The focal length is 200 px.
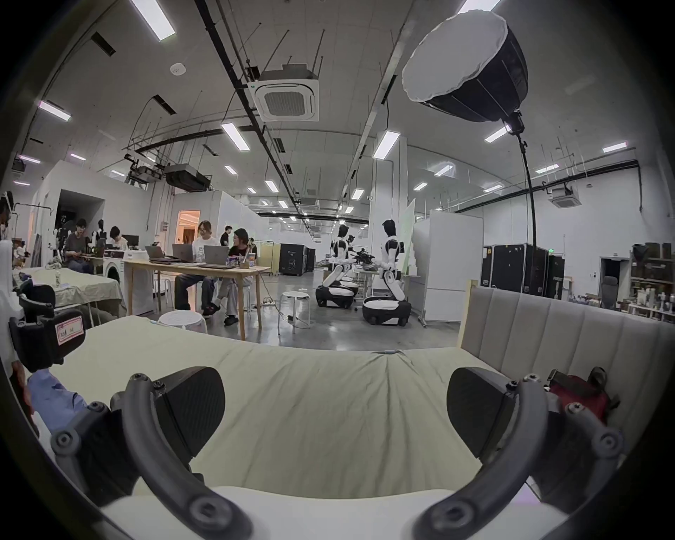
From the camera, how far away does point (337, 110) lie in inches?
167.74

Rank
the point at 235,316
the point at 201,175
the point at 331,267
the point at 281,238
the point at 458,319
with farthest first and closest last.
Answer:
the point at 281,238 > the point at 201,175 > the point at 331,267 > the point at 458,319 > the point at 235,316

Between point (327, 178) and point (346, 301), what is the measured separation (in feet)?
21.162

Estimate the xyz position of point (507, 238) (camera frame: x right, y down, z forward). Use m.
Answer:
(5.641, -1.049, 5.019)

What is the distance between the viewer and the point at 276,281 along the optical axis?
6.146 metres

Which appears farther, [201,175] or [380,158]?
[201,175]

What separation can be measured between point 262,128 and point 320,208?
15.968ft

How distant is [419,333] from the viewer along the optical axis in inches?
97.68

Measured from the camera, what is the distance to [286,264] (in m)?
7.851

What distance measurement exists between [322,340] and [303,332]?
31.6cm

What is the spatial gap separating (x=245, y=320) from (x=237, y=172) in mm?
7100

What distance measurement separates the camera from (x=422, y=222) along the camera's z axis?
10.462ft

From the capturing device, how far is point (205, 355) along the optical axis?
64.9 centimetres

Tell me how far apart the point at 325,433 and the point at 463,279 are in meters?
3.078

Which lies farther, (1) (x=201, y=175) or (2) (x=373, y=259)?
(1) (x=201, y=175)

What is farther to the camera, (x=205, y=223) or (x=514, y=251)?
(x=514, y=251)

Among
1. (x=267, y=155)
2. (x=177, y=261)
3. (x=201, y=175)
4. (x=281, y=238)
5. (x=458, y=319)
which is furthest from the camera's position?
(x=281, y=238)

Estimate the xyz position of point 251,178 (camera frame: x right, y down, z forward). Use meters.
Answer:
(-3.526, -3.782, 7.186)

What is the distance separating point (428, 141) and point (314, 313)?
607.9 centimetres

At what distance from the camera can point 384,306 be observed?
2.732m

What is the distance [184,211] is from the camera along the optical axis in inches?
224.35

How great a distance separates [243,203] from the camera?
7.702m

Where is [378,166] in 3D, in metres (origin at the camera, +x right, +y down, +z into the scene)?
(1.280, -3.235, 5.631)
